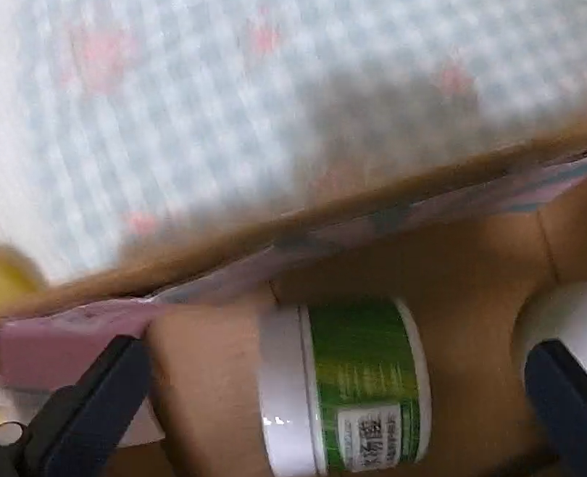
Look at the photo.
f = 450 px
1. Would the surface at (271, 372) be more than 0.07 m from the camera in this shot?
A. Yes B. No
A
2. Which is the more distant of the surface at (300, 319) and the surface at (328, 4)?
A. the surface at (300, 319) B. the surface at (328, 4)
B
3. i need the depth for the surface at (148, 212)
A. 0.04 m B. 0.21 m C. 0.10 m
B
